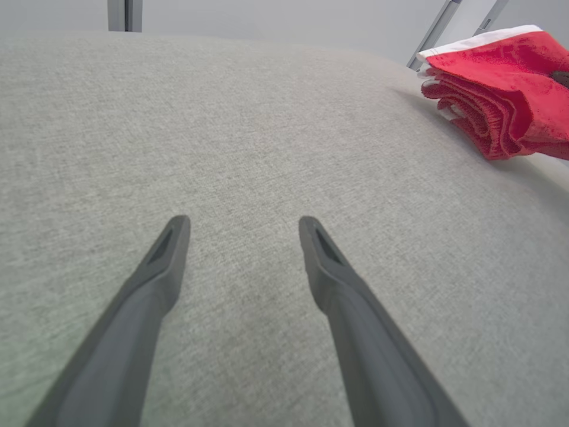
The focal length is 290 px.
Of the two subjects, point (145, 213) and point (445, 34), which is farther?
point (445, 34)

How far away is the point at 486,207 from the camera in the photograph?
0.774 feet

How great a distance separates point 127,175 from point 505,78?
35.2cm

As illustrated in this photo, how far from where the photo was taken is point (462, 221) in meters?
0.208

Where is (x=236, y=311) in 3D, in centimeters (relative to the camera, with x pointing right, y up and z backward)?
(-1.8, -3.6, -10.6)

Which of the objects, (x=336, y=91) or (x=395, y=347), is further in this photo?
(x=336, y=91)

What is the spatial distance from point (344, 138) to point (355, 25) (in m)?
0.787

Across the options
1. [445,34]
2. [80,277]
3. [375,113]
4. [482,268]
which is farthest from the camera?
[445,34]

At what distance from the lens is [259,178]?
156 mm

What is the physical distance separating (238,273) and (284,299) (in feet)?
0.068

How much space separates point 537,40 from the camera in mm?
309

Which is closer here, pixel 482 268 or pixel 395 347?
pixel 395 347

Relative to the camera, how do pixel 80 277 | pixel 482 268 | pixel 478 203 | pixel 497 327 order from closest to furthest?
pixel 80 277, pixel 497 327, pixel 482 268, pixel 478 203

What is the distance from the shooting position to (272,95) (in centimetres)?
23.0

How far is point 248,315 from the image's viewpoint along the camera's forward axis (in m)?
0.107

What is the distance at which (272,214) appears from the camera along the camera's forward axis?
0.143 metres

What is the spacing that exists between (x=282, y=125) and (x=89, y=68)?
136mm

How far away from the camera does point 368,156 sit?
0.707ft

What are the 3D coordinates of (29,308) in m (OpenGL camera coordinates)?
(-0.078, -0.030, -0.081)

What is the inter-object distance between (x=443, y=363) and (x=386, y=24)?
1015 mm

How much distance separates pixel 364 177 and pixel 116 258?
15.3 centimetres

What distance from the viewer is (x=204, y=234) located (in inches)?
4.77

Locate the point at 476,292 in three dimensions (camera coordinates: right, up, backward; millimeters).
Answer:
(105, -43, -169)
